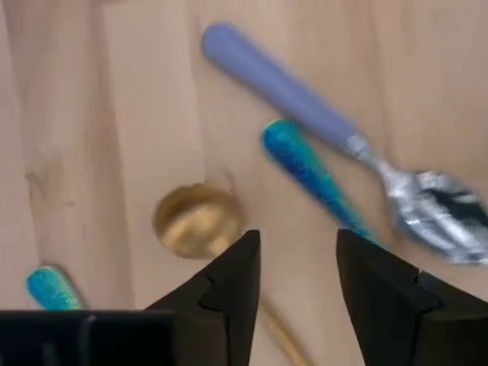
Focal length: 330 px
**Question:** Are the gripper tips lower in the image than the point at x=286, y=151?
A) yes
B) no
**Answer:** A

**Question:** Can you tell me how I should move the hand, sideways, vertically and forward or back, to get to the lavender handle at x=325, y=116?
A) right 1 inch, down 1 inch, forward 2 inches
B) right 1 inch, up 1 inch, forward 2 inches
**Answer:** B

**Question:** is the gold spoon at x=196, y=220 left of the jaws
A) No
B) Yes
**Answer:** B

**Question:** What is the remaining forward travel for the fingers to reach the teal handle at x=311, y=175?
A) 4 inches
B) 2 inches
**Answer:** B

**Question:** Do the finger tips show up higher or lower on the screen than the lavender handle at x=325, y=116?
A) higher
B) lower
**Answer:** B

